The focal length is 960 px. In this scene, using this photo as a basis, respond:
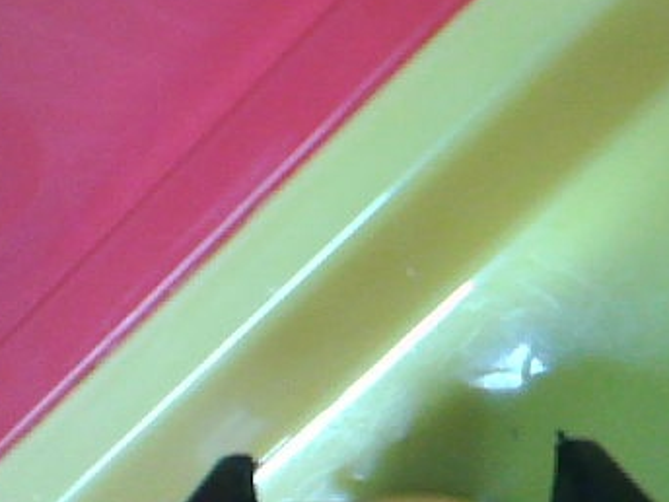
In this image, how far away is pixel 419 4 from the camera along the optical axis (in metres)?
0.141

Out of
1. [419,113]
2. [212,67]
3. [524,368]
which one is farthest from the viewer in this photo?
[212,67]

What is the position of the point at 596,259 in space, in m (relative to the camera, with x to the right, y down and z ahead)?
(0.044, 0.001, 0.158)

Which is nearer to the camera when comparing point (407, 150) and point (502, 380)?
point (407, 150)

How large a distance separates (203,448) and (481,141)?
7.0cm

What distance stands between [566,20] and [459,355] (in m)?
0.061

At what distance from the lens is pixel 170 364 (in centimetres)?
14.9

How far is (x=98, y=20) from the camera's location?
0.192 m

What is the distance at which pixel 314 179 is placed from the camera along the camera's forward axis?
0.469 feet

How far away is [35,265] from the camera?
195mm

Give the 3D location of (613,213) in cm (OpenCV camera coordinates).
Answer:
(4.7, -0.6, 15.8)

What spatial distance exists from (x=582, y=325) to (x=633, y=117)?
0.036 m

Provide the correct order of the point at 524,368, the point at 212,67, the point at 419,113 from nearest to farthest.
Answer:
the point at 419,113, the point at 524,368, the point at 212,67

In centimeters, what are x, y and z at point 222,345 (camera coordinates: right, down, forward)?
(-1.7, 1.4, 14.7)

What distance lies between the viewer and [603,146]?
6.20 inches

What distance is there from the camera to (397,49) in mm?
141

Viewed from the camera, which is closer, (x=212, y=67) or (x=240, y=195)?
(x=240, y=195)

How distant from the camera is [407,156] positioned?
0.455 feet

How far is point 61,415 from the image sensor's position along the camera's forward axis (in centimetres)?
15.5

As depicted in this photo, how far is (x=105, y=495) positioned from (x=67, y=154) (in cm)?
7.0

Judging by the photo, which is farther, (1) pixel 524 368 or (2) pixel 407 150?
(1) pixel 524 368

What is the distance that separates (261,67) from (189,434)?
0.069 metres

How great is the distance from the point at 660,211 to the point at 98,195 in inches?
4.16
